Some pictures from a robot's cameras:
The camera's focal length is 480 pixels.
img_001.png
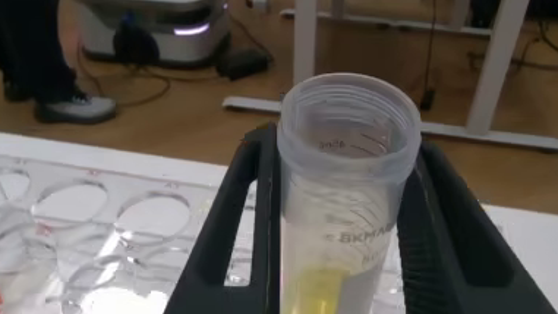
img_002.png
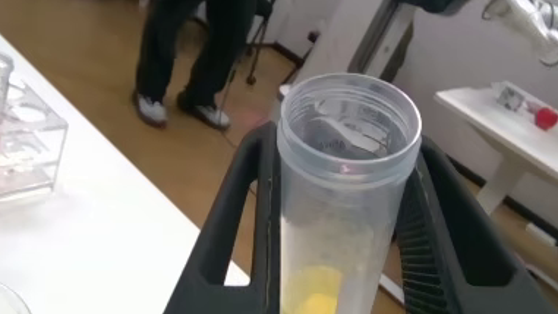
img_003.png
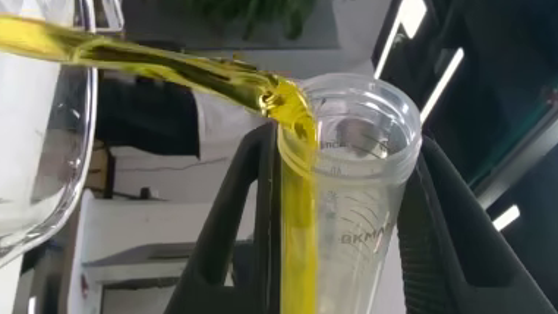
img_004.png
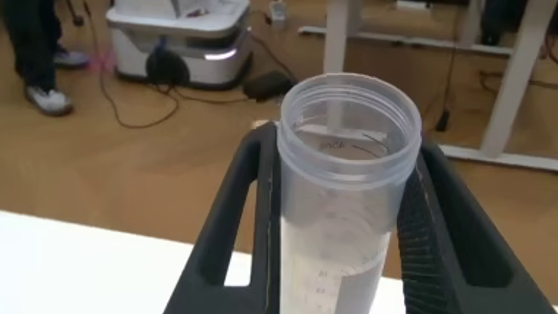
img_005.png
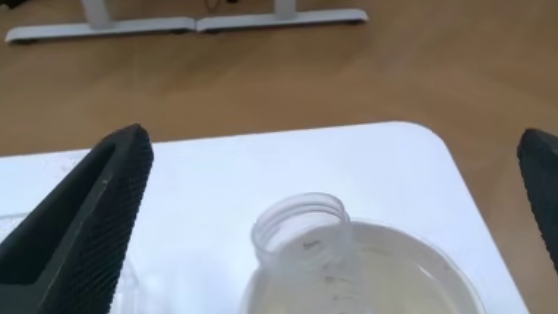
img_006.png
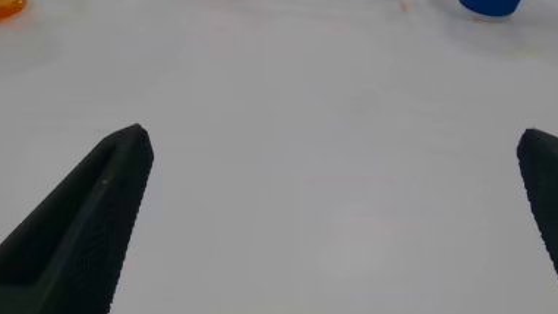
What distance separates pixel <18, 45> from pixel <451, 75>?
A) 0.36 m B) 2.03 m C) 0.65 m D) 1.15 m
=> A) 0.36 m
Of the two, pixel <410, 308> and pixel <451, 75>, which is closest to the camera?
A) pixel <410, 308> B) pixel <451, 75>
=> A) pixel <410, 308>
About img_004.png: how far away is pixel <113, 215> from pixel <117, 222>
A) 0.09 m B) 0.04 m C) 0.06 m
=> B) 0.04 m
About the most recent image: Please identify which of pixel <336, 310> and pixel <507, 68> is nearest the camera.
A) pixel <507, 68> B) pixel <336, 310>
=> B) pixel <336, 310>
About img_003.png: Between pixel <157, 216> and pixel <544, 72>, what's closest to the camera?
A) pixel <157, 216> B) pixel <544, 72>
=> A) pixel <157, 216>
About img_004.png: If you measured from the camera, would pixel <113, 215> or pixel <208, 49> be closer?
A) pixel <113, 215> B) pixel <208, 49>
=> A) pixel <113, 215>
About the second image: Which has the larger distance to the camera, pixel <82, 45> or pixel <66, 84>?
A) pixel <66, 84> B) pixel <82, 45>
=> B) pixel <82, 45>
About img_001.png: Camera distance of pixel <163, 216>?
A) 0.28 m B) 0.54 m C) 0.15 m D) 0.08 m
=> A) 0.28 m
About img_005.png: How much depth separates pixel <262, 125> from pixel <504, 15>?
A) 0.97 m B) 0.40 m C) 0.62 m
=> B) 0.40 m
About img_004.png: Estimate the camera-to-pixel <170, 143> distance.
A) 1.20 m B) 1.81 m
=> B) 1.81 m
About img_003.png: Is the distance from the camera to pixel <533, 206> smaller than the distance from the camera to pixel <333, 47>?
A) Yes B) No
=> B) No
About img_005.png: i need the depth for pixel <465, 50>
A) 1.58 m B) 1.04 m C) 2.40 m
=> A) 1.58 m
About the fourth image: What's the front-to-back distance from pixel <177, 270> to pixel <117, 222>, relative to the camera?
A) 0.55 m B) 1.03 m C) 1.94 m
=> B) 1.03 m
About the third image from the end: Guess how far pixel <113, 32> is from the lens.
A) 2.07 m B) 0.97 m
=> A) 2.07 m
